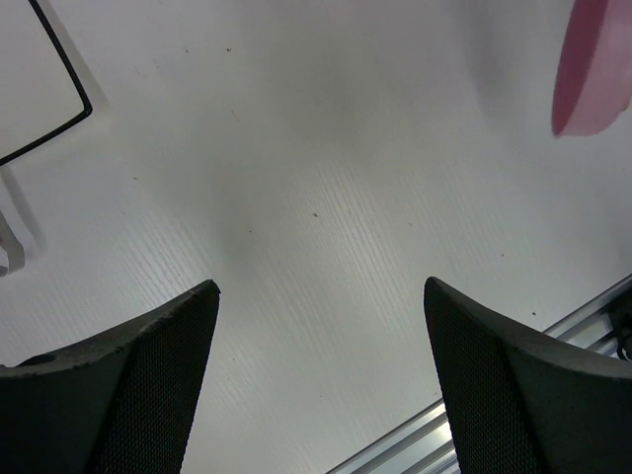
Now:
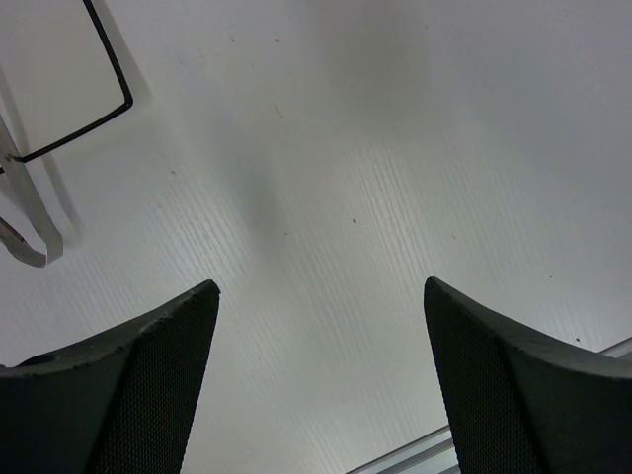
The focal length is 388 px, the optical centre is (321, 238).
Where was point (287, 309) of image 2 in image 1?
[257, 306]
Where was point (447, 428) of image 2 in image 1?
[424, 414]
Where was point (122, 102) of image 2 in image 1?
[82, 109]
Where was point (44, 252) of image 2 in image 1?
[6, 262]
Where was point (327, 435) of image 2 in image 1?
[307, 433]
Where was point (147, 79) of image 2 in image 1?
[105, 90]
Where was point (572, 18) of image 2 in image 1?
[490, 23]
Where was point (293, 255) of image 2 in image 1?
[259, 252]
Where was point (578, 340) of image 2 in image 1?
[534, 314]
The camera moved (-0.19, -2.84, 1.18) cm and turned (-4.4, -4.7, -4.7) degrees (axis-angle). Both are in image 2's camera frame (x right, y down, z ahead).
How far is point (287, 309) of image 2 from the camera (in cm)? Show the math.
In image 1: (257, 306)
Lens distortion: small
With the camera's turn undone = (257, 306) rotated by (4.4, 4.7, 4.7) degrees = (286, 271)
Parallax in y = 271 − 309 = -38 px
Pixels from centre = 271 − 238 = 33 px
Depth = (focal length × move down − pixels from centre × move ahead) ÷ parallax = (388 × (-2.84) − 33 × 1.18) ÷ (-38) = (-1101.92 − 38.94) ÷ (-38) = -1140.86 ÷ (-38) = 30.0 cm
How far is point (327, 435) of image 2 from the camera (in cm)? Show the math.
In image 1: (307, 433)
Lens distortion: small
With the camera's turn undone = (307, 433) rotated by (4.4, 4.7, 4.7) degrees = (325, 396)
Parallax in y = 396 − 435 = -39 px
Pixels from centre = 396 − 238 = 158 px
Depth = (focal length × move down − pixels from centre × move ahead) ÷ parallax = (388 × (-2.84) − 158 × 1.18) ÷ (-39) = (-1101.92 − 186.44) ÷ (-39) = -1288.36 ÷ (-39) = 33.0 cm
